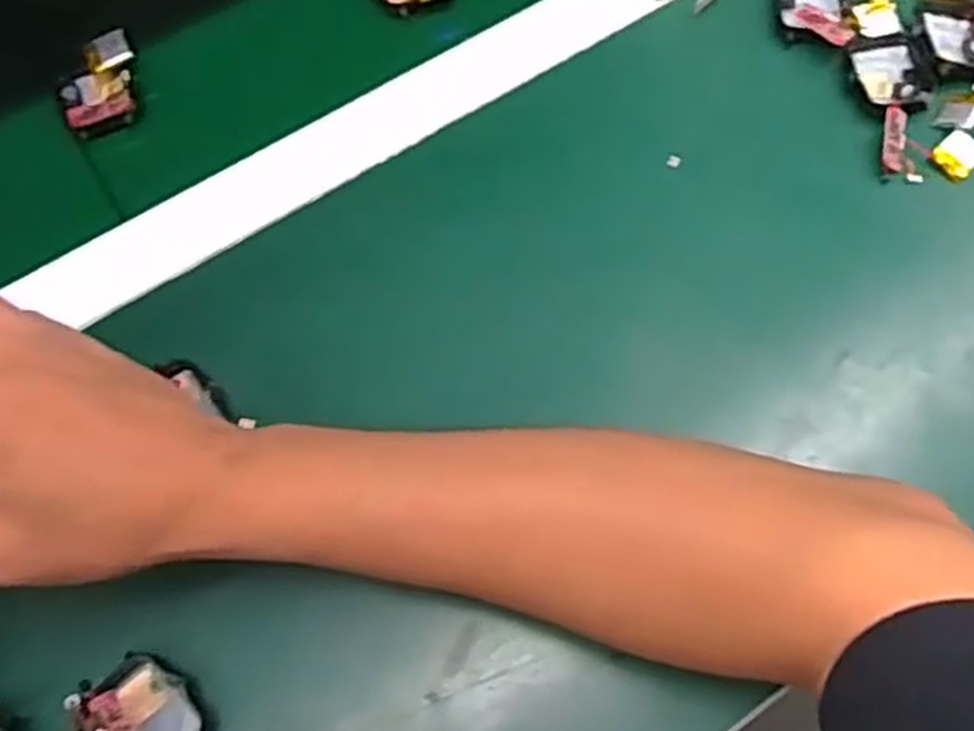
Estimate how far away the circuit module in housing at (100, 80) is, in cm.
47.6
